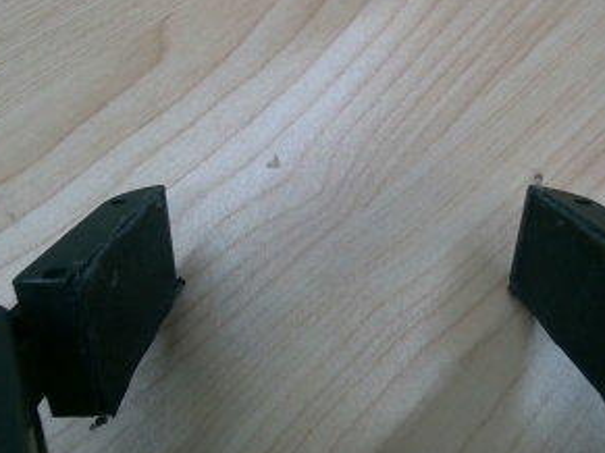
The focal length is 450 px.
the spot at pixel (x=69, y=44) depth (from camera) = 0.135 m.
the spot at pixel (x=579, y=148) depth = 0.118 m.
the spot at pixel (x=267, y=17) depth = 0.138 m.
